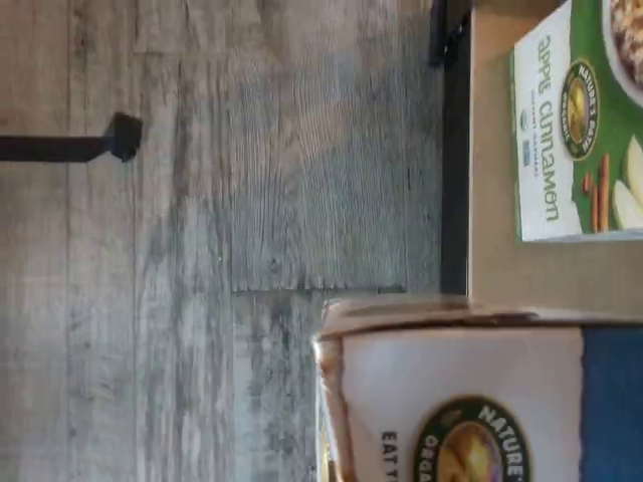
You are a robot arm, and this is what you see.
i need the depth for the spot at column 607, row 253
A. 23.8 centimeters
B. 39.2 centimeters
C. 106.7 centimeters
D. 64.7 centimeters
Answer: B.
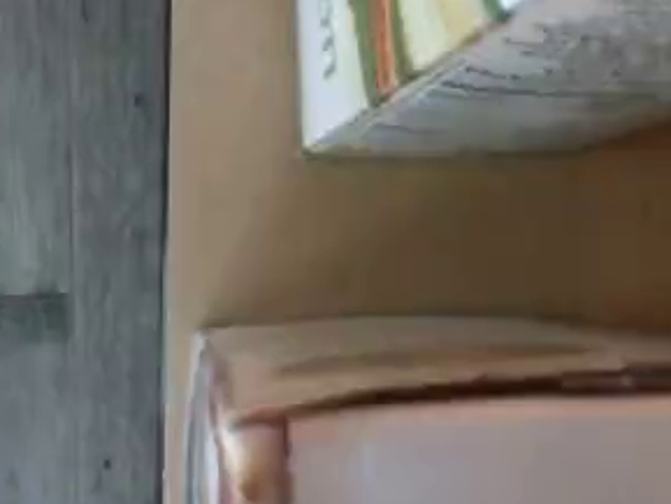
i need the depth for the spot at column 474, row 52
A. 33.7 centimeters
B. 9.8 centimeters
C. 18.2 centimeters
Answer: C.
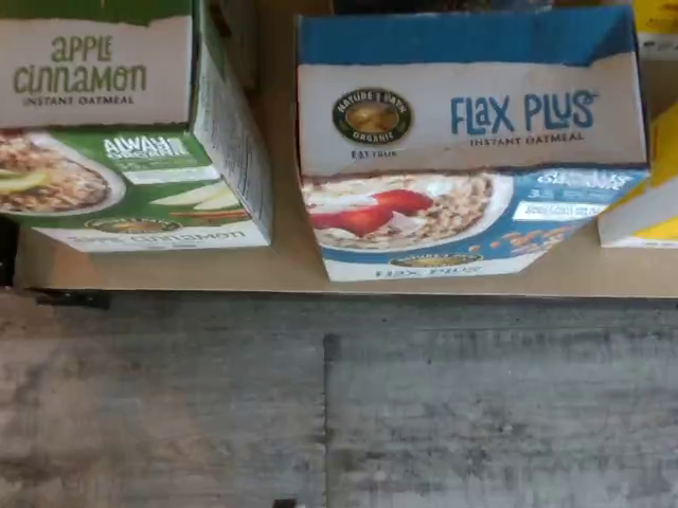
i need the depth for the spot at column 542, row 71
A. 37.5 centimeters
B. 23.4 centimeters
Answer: B.
